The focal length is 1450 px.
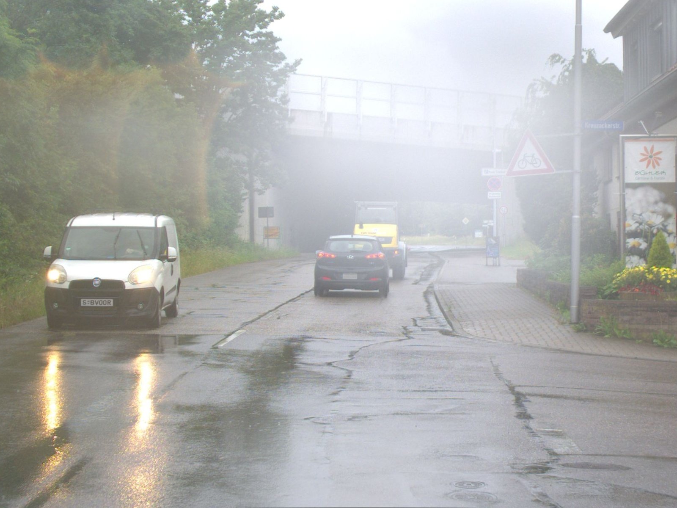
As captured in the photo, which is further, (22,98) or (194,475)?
(22,98)

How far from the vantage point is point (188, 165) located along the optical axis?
54672 millimetres

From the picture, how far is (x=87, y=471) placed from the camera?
8966 millimetres

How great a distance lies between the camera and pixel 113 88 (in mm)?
46322

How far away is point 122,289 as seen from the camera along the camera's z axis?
2170 cm

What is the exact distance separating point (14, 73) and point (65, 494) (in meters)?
18.9

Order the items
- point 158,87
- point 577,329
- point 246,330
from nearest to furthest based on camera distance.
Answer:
point 246,330 → point 577,329 → point 158,87

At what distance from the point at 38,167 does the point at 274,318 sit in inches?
377

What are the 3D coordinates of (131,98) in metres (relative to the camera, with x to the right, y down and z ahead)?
(-7.03, -5.25, 49.31)

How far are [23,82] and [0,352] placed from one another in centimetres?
982

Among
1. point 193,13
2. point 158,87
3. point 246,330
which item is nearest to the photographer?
point 246,330

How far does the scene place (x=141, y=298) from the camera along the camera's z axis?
71.0 ft

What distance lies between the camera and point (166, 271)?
2222 cm

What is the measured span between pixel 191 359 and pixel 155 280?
18.0ft

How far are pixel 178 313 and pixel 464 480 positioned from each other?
53.5 feet

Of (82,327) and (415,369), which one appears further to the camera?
(82,327)

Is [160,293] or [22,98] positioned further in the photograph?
[22,98]

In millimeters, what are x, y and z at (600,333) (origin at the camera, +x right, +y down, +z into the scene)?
(3852, 1167, 21288)

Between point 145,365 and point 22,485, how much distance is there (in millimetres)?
13203

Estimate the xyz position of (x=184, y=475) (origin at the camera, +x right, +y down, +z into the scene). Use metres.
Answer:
(-0.95, 1.36, 8.96)

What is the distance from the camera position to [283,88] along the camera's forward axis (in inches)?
3063

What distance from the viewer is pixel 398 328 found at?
22830 millimetres

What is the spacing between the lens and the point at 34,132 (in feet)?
91.1
